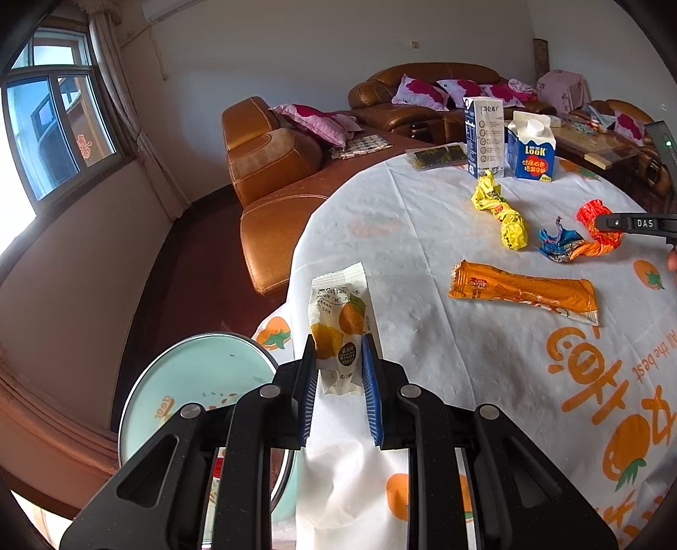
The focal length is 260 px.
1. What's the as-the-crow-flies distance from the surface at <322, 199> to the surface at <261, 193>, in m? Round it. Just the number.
0.36
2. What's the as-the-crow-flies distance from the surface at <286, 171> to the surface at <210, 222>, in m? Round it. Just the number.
1.38
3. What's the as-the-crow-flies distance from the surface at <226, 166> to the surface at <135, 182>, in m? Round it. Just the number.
0.97
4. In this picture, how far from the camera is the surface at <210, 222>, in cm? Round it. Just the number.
212
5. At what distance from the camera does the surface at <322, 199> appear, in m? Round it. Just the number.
0.91
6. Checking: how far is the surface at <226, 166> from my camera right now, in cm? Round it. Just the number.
228
